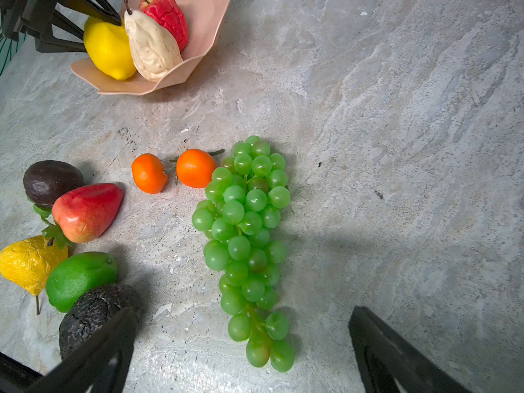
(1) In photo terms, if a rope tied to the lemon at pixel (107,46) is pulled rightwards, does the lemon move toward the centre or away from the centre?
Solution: Toward the centre
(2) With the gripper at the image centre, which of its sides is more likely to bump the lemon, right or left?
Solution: Left
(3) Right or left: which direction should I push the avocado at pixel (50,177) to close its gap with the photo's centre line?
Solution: Right
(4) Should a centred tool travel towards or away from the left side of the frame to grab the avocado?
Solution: Towards
